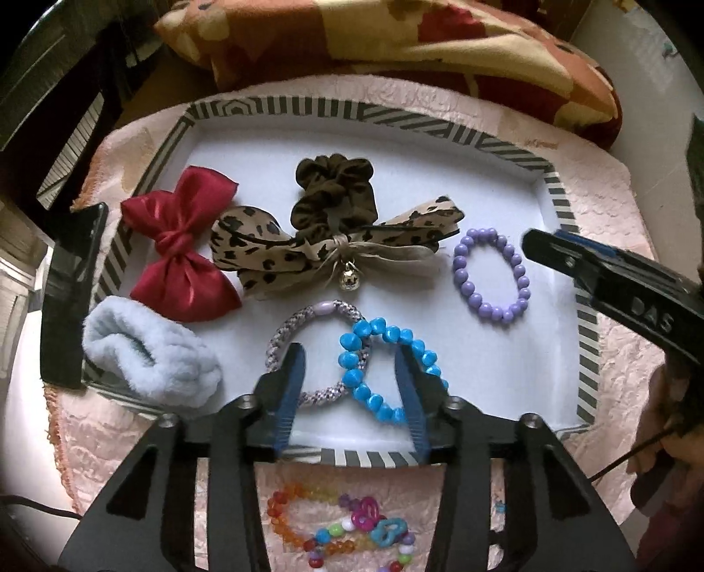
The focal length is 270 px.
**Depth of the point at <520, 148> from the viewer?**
0.175 m

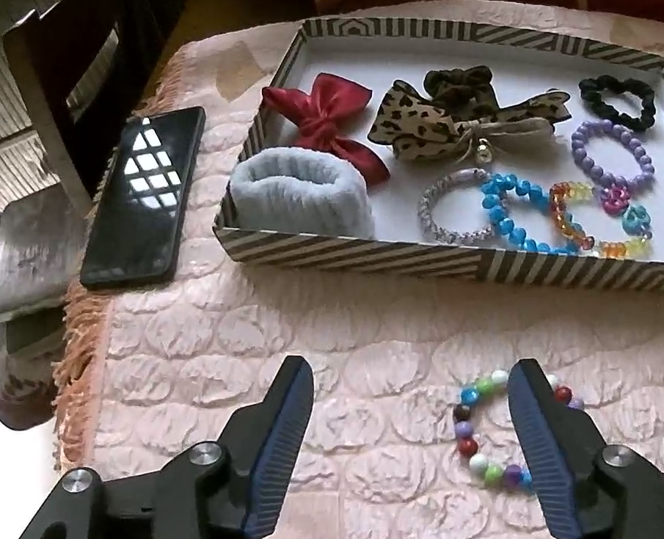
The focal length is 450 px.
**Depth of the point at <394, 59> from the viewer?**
0.349 m

